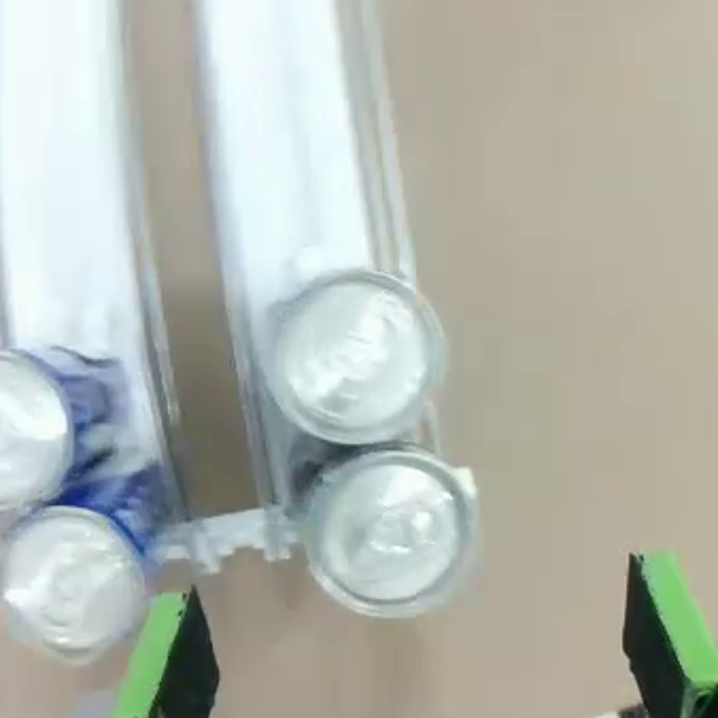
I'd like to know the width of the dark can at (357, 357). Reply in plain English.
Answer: That'd be about 54 mm.
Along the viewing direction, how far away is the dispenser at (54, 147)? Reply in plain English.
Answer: Somewhere near 346 mm.
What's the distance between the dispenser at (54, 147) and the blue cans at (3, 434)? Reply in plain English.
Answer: It comes to 191 mm.
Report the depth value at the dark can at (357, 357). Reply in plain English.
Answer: Estimated at 227 mm.
